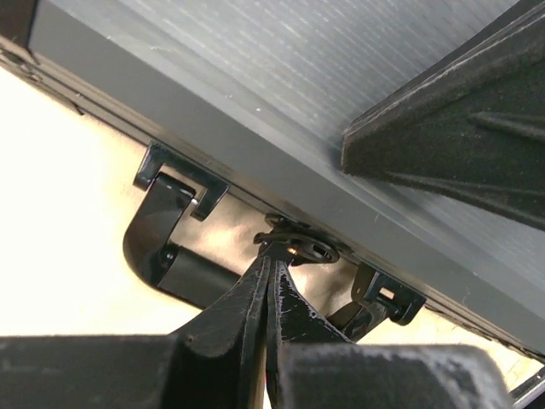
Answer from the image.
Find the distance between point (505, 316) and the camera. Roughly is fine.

Approximately 14 cm.

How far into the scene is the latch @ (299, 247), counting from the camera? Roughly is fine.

Approximately 16 cm.

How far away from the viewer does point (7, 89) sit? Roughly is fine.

Approximately 17 cm.

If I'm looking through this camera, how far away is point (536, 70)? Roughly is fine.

Approximately 7 cm.

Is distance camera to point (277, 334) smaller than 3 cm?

No.

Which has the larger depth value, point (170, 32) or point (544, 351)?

Point (544, 351).

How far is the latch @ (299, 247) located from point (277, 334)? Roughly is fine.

Approximately 9 cm.

